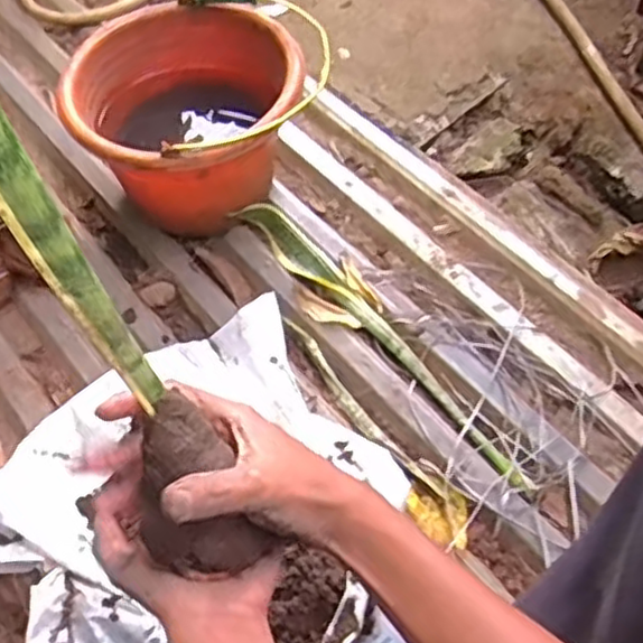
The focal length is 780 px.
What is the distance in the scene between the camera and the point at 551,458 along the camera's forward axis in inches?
32.68

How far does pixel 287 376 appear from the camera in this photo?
823mm

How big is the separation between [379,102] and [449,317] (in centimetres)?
36.9

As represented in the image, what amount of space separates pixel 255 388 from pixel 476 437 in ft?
0.786

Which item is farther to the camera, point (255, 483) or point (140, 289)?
point (140, 289)

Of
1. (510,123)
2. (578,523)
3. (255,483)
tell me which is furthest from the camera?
(510,123)

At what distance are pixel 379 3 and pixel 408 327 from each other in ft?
1.974

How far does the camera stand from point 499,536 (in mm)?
796

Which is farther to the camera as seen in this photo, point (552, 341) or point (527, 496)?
point (552, 341)

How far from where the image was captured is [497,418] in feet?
2.816

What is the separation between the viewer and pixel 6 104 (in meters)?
1.144

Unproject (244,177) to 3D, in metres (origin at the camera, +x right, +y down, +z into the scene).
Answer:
(-0.091, -0.171, 0.921)

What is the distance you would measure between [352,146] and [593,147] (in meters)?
0.328

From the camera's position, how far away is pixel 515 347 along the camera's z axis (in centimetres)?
89.9

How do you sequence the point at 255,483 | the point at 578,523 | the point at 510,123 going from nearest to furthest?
the point at 255,483 < the point at 578,523 < the point at 510,123

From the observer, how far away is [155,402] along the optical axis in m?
0.410

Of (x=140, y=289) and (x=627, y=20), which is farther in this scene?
(x=627, y=20)

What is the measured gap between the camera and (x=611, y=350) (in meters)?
0.902

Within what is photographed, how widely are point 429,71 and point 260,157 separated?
1.246 feet

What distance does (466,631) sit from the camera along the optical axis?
435mm

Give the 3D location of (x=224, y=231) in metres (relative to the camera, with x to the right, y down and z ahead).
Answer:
(-0.125, -0.116, 0.994)

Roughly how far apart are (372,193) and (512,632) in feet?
2.254

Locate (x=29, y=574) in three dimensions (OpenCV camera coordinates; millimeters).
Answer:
(-284, 246, 748)
